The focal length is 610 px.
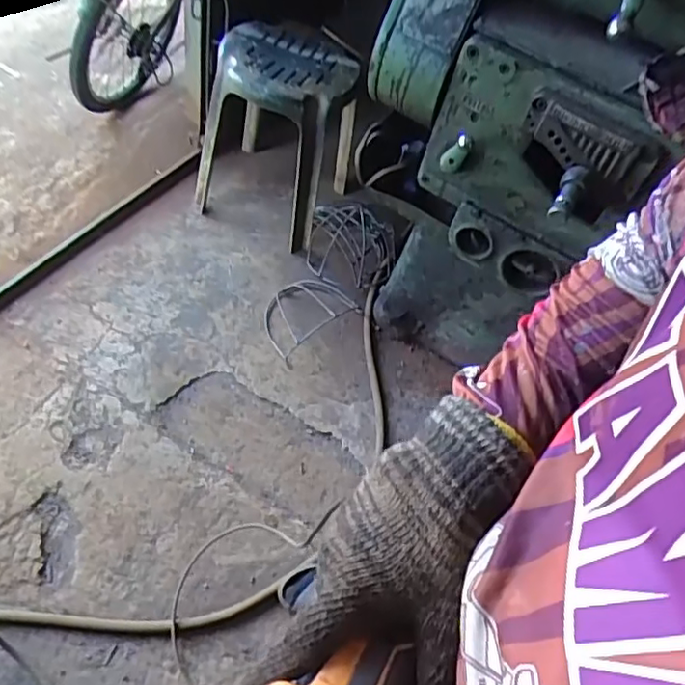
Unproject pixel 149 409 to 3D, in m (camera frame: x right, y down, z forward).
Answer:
(-0.421, 0.146, 1.331)

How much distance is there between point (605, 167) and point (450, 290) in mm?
540

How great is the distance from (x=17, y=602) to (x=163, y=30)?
4.657 ft

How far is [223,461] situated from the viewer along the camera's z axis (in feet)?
4.278

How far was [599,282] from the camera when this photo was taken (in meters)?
0.360

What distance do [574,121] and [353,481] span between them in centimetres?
80.9

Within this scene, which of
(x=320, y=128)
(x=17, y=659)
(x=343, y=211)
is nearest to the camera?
(x=17, y=659)

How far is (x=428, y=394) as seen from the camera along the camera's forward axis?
1.487 m

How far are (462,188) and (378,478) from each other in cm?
84.8

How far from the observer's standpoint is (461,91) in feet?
3.302

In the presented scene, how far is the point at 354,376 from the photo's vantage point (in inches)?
57.57

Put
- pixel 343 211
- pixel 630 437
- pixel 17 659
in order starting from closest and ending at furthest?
1. pixel 630 437
2. pixel 17 659
3. pixel 343 211

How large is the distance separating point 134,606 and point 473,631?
3.337 ft

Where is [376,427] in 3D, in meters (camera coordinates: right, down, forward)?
(0.079, 0.196, 1.401)

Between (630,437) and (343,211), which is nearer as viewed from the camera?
(630,437)

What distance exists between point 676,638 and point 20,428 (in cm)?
131.3

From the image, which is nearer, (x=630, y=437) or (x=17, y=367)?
(x=630, y=437)

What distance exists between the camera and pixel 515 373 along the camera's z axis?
1.193ft

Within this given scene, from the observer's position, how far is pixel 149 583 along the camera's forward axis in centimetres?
114.7

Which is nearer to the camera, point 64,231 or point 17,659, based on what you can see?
point 17,659

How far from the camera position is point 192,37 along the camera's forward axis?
4.953 ft

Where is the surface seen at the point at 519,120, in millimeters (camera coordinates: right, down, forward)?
(291, -365, 1004)

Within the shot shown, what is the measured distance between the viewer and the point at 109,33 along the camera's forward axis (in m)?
1.624
